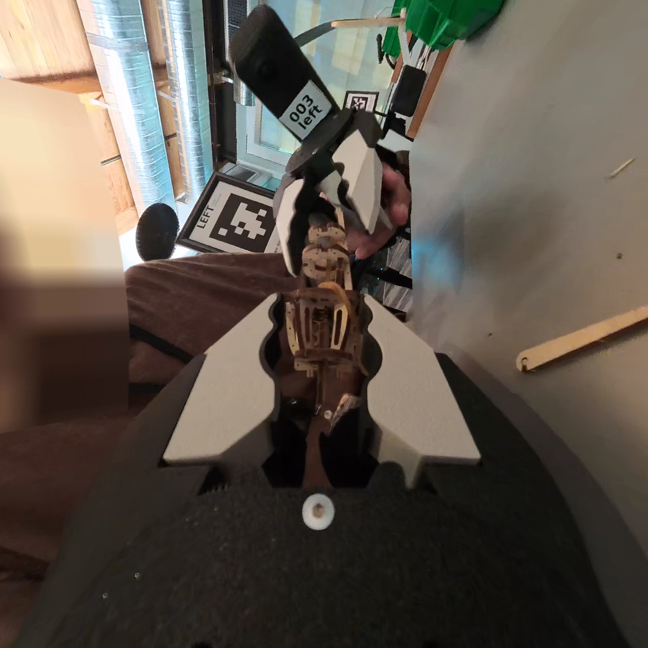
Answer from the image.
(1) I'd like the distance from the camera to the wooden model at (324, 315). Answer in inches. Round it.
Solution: around 6 inches
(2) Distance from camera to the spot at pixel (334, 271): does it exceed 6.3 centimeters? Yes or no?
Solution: yes
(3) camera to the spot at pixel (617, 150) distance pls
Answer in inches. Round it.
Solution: around 4 inches
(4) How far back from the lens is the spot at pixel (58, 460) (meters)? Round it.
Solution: around 0.27 meters
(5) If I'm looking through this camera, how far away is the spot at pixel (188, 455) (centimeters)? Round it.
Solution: around 6 centimeters
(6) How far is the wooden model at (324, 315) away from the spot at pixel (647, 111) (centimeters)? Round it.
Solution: around 14 centimeters
